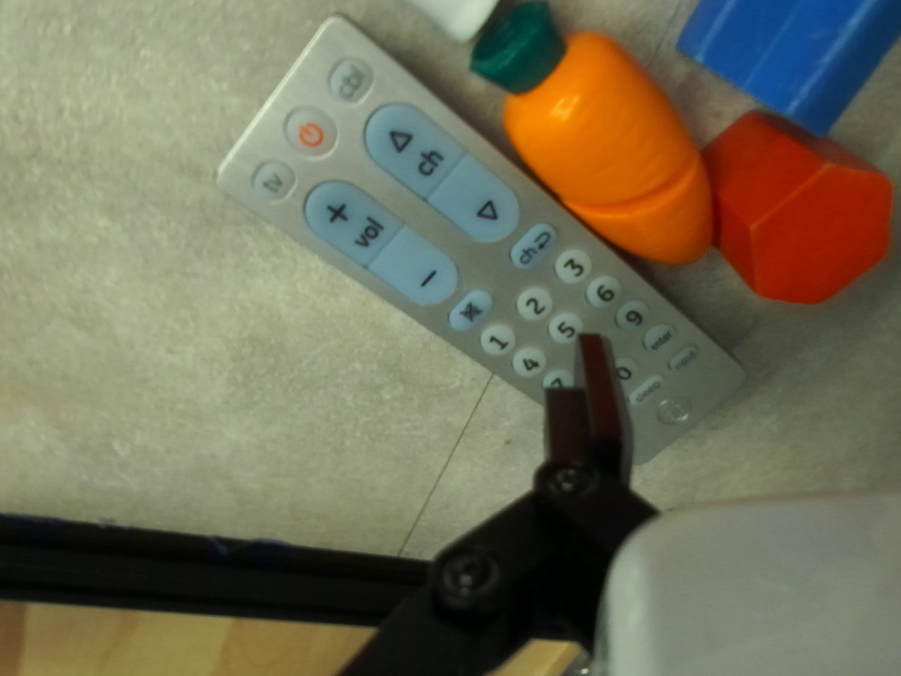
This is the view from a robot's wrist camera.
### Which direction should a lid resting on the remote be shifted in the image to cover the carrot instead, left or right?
right

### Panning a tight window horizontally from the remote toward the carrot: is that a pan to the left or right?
right

